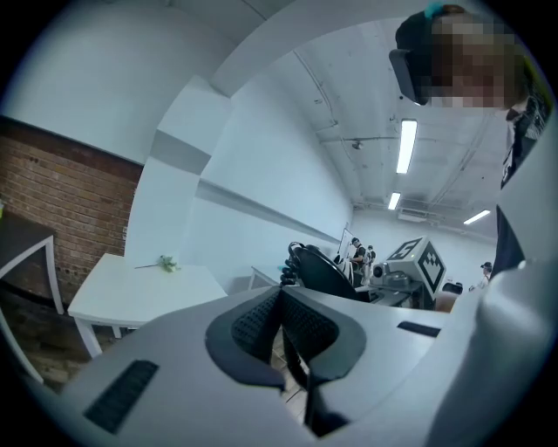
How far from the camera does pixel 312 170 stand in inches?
86.35

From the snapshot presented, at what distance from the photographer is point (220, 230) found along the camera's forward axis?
131.9 cm

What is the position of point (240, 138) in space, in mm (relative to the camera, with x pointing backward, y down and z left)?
(-1131, -818, 374)

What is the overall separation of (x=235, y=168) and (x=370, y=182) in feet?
12.854

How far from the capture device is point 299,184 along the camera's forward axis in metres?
1.966

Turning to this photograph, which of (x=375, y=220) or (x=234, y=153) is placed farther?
(x=375, y=220)

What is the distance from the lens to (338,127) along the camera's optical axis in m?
1.701

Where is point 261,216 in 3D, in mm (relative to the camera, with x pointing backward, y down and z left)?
(-1706, -82, 229)

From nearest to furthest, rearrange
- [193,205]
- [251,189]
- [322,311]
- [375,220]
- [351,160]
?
[322,311]
[193,205]
[251,189]
[351,160]
[375,220]

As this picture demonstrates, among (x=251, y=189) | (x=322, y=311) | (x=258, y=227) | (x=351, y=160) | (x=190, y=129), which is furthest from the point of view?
(x=351, y=160)

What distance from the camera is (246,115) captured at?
43.88 inches

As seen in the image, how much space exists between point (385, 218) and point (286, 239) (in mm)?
4359

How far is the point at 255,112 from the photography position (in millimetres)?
1180

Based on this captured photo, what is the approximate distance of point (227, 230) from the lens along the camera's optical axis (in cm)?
137.9

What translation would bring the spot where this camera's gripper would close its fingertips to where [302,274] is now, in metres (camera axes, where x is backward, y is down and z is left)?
(-0.038, 0.008, -0.020)

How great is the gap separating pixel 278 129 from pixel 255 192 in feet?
2.914

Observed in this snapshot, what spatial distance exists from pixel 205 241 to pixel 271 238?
95.2cm

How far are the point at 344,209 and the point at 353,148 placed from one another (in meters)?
2.078

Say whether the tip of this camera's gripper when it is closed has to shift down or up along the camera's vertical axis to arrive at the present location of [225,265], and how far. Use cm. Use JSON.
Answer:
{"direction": "down", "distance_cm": 45.1}

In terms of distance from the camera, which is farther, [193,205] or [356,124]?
[356,124]

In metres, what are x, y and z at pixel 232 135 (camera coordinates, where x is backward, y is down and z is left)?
(-1.065, -0.809, 0.432)

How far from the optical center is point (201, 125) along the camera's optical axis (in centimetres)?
70.5

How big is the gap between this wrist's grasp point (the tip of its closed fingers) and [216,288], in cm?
87.4

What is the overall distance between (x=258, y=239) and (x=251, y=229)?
0.199 m

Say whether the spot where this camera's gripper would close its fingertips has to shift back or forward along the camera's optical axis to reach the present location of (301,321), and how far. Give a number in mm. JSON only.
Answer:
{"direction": "back", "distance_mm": 36}

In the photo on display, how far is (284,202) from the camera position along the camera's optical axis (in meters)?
1.764

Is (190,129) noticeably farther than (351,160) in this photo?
No
